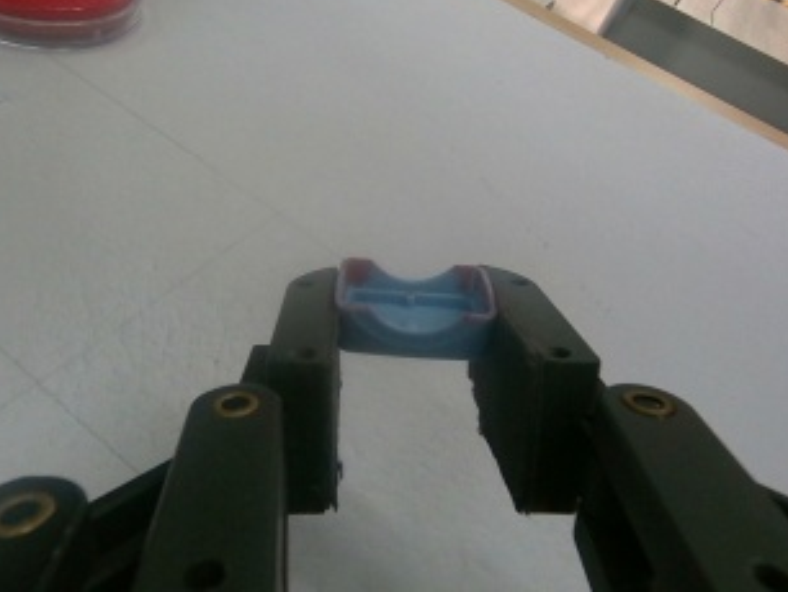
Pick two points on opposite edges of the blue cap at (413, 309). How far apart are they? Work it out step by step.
Actual span ~ 2.5 cm
Opposite edges: (339, 304), (496, 315)
Span in the image = sqrt((496 - 339)**2 + (315 - 304)**2) = 157 px
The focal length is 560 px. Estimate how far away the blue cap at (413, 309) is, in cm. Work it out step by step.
Depth = focal length * actual span / span in the image = 560 * 2.5 / 157 = 8.9 cm
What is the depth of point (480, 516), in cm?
14.0
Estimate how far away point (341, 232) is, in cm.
19.6
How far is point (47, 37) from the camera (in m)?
0.218
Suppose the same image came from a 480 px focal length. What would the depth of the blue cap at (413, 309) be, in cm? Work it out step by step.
Depth = focal length * actual span / span in the image = 480 * 2.5 / 157 = 7.6 cm
